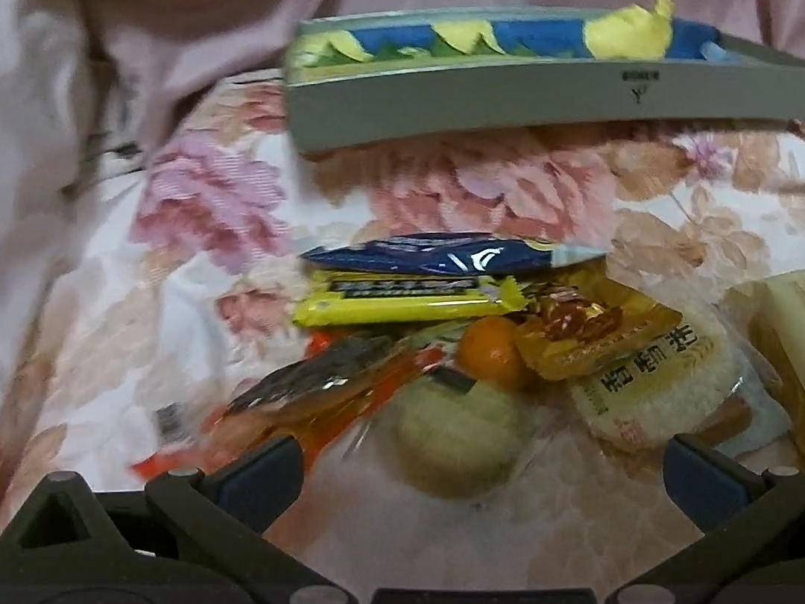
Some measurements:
The estimated distance from the floral quilt at (180, 291) to the shallow grey box at (773, 85) is 0.371 m.
The estimated length of the yellow wrapper at (342, 297) is 0.107 m.
